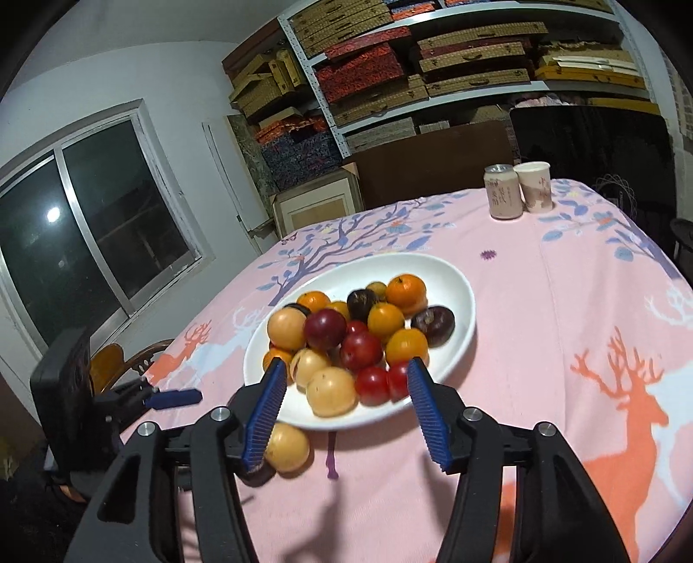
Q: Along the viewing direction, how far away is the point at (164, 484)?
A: about 5.0 cm
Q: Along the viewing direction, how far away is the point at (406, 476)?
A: about 15.1 cm
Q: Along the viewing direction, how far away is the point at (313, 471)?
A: about 18.0 cm
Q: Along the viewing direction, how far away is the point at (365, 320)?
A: about 27.3 cm
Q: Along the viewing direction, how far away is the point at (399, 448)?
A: about 17.3 cm
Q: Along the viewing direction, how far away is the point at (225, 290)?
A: about 60.3 cm
